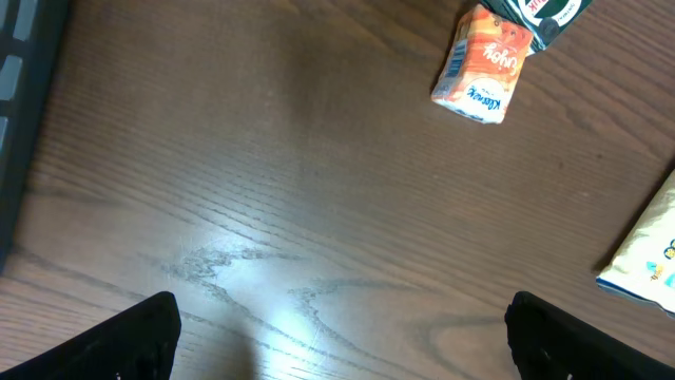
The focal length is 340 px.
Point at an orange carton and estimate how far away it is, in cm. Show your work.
Position in the image: (475, 89)
Opposite edges: (450, 52), (517, 77)
Size in the image = √((517 − 450)² + (77 − 52)²) = 72 px
True size ≈ 5.3 cm
Distance = focal length × true size / size in the image = 340 × 5.3 / 72 = 25.0 cm
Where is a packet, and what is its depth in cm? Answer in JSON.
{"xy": [638, 276], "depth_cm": 32.3}
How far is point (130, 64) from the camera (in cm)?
24.4
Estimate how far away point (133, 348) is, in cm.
7.5
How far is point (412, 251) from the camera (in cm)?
29.8
